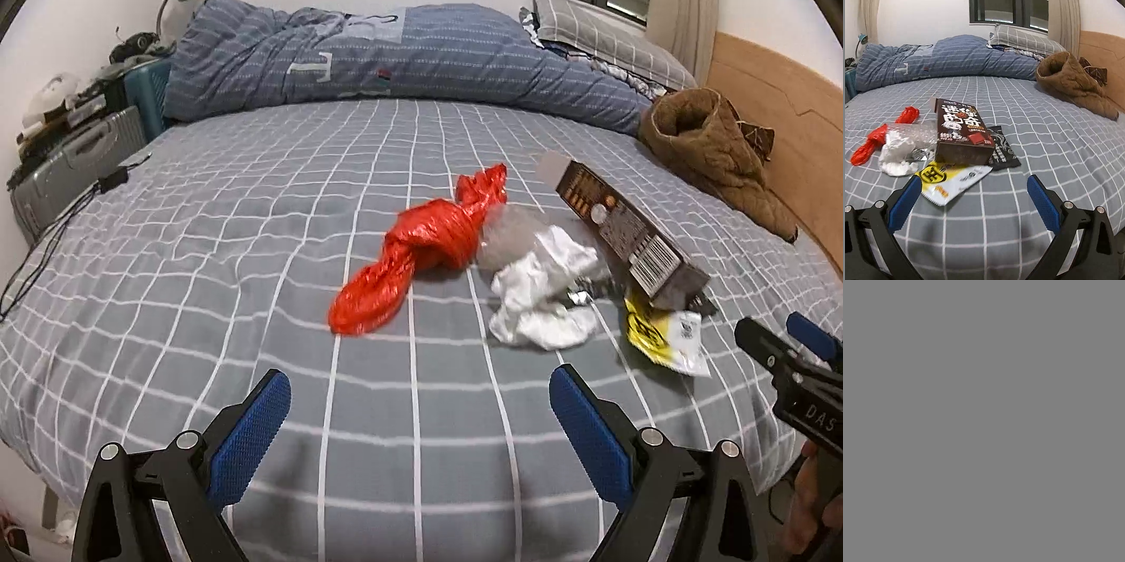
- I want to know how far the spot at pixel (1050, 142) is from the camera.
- Approx. 28.9 cm.
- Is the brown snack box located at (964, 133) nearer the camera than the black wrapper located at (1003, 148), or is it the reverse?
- The brown snack box.
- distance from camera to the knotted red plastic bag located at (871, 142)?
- Approx. 22.0 cm.
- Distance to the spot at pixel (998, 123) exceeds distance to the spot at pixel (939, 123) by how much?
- Approx. 13.4 cm.
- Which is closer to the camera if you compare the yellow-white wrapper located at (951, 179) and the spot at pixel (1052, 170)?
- The yellow-white wrapper located at (951, 179).
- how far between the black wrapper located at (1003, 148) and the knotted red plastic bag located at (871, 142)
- Approx. 29.4 cm.
